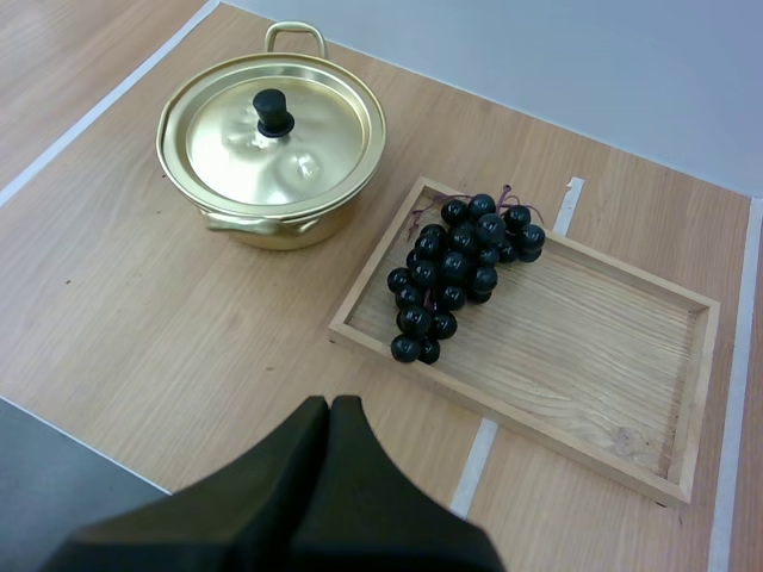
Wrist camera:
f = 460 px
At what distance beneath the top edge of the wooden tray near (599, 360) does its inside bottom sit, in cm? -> about 1.7 centimeters
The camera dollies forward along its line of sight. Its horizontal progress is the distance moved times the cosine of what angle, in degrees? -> about 62 deg
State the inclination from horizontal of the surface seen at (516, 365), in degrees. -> about 0 deg
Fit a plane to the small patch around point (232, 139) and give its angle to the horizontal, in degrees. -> about 6 deg
